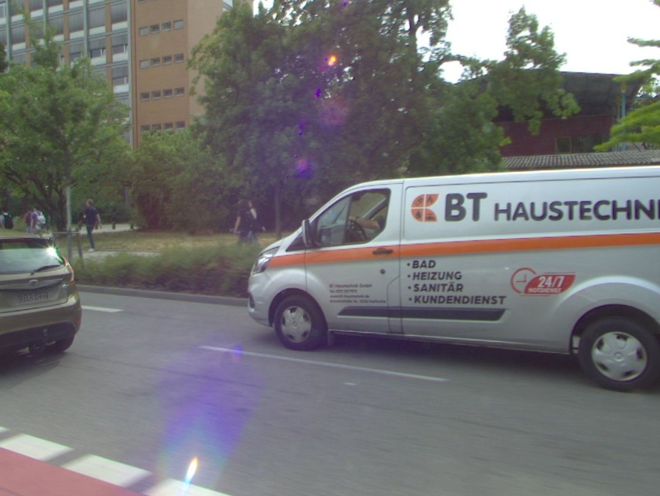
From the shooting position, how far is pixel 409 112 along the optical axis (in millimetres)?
18606

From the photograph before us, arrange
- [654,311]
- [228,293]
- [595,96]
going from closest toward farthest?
[654,311] → [228,293] → [595,96]

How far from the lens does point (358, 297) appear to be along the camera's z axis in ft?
21.7

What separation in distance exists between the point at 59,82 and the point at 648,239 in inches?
464

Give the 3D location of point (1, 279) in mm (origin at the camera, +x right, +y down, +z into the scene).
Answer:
(-3054, 290, 5221)

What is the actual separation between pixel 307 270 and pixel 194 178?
1957 cm

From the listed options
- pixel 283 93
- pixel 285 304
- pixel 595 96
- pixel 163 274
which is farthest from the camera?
pixel 595 96

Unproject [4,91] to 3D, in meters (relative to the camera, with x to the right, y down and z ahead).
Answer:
(-13.42, -6.16, 22.84)

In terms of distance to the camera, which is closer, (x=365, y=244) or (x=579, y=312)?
(x=579, y=312)

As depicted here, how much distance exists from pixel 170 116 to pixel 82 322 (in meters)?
62.3

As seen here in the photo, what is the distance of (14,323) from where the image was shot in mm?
5240

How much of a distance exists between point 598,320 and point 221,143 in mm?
14855

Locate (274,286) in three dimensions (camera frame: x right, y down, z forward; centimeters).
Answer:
(-68, 44, 717)

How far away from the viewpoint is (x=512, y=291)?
597 centimetres

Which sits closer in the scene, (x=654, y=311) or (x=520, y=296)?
(x=654, y=311)

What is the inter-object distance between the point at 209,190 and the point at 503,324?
23.1 meters

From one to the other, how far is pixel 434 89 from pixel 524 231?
18.0m

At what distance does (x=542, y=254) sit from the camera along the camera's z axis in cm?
583

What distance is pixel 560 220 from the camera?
228 inches

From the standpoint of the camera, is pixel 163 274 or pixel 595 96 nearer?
pixel 163 274

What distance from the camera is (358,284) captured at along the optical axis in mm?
6642

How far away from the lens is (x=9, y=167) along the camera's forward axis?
2458 centimetres

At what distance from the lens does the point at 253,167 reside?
17082mm
